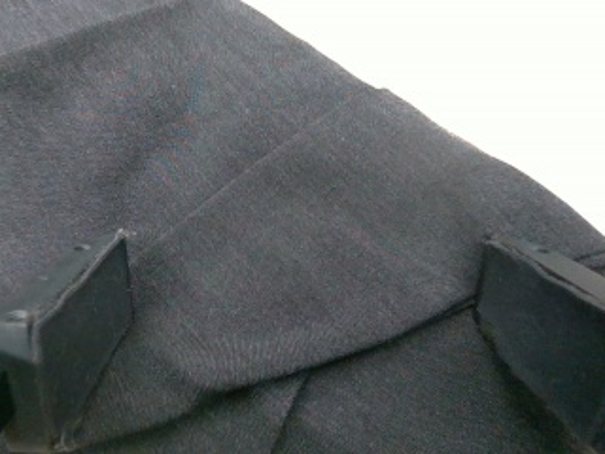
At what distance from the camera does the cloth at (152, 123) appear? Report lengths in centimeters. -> around 12.7 cm
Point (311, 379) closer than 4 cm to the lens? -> no
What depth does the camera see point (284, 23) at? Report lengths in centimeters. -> around 15.0 cm
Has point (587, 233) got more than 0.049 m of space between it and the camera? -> yes
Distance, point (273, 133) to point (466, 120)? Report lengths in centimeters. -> around 6.9 cm
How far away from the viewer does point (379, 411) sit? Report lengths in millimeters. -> around 93 mm
